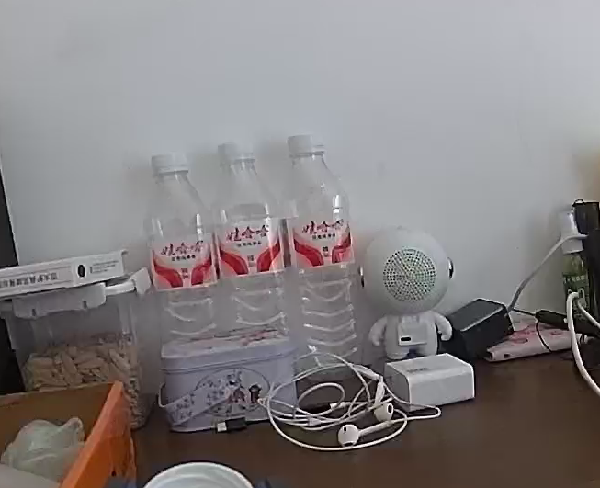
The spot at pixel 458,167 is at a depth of 67.4 centimeters.
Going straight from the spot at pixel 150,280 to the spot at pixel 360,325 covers 19.9 centimeters.
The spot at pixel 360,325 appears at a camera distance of 63.7 centimeters.
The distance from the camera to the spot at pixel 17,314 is 50.8 centimeters.
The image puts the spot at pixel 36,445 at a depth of 35.6 centimeters.
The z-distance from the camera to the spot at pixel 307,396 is 54.9 centimeters.
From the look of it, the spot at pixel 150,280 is 59.7 centimeters from the camera.
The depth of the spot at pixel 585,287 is 64.4 centimeters.
